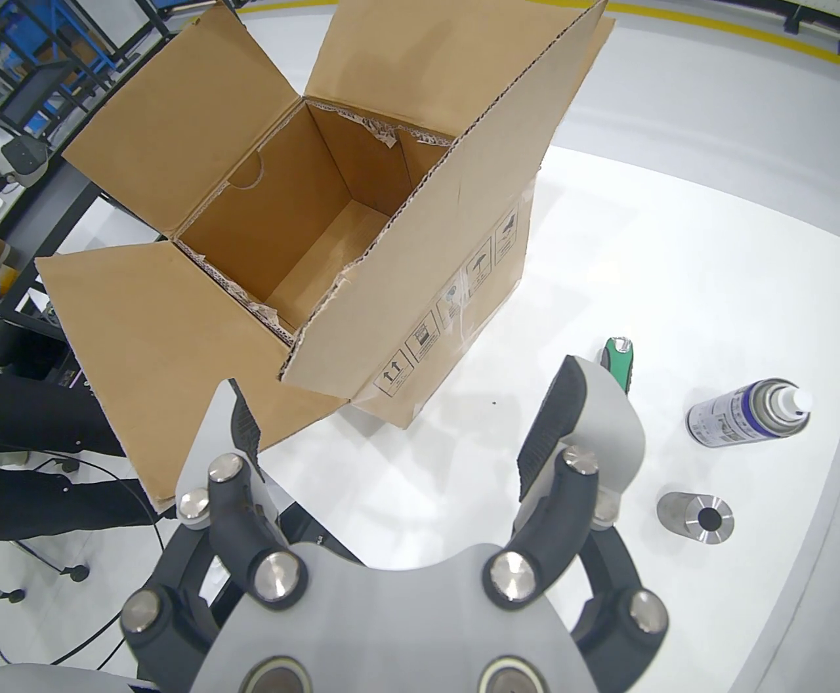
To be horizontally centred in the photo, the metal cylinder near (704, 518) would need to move left.
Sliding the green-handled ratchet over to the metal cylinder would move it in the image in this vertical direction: down.
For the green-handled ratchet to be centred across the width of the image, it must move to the left.
